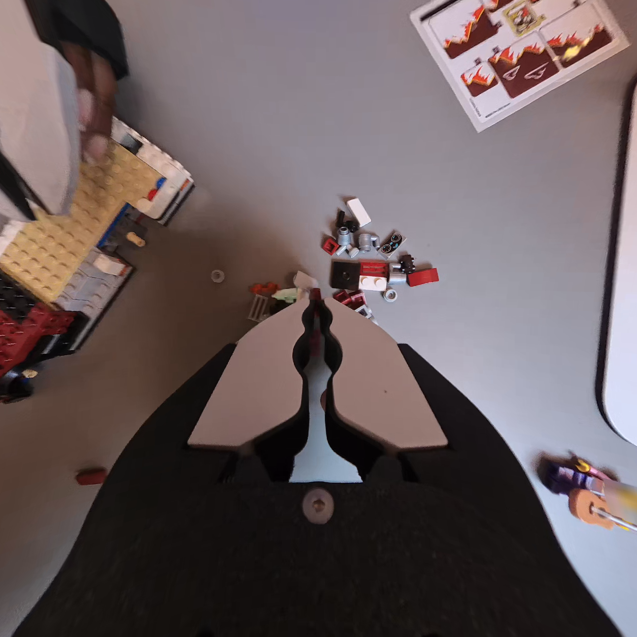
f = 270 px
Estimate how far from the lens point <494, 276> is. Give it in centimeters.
~15.9 cm
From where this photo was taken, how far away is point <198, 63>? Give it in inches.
~6.7 in
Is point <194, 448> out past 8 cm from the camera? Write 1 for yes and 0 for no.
0
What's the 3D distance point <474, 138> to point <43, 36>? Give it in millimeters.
~199 mm
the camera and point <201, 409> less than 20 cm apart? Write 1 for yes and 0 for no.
1
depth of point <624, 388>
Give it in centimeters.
~14.9 cm
